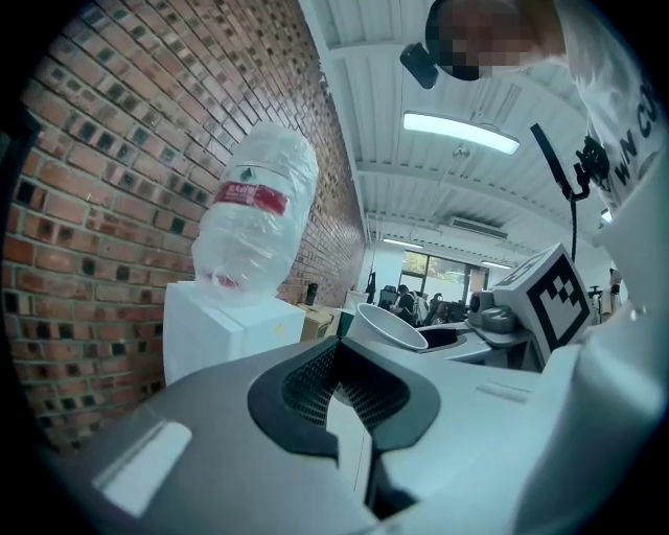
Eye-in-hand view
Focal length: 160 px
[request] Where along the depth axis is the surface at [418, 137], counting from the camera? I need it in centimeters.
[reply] about 154.9 centimeters
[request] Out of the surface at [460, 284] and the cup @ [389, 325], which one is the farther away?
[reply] the surface at [460, 284]
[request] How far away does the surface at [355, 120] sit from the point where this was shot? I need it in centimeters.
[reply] about 156.4 centimeters
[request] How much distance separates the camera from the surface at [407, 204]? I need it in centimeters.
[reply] about 312.2 centimeters
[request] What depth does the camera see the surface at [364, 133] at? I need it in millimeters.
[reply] about 1728 millimeters
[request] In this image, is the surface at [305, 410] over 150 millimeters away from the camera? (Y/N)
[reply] N
